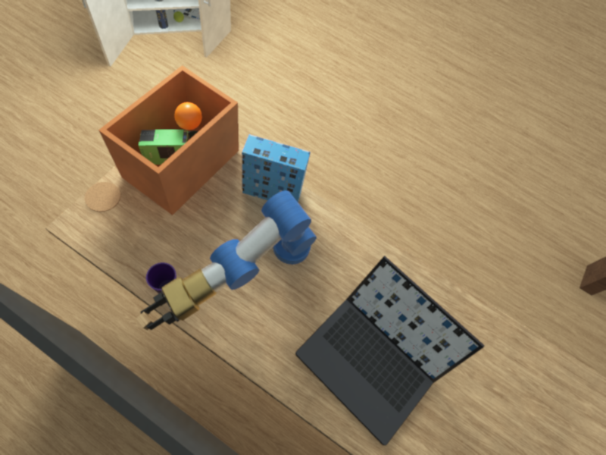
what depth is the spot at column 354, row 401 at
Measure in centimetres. 104.2 cm
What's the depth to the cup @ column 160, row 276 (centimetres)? 109.3 cm
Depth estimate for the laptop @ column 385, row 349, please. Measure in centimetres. 110.8 cm
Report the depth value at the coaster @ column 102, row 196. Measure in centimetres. 120.7 cm
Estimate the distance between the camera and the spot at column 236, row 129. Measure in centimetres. 123.4 cm
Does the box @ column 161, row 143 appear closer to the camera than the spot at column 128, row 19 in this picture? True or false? True
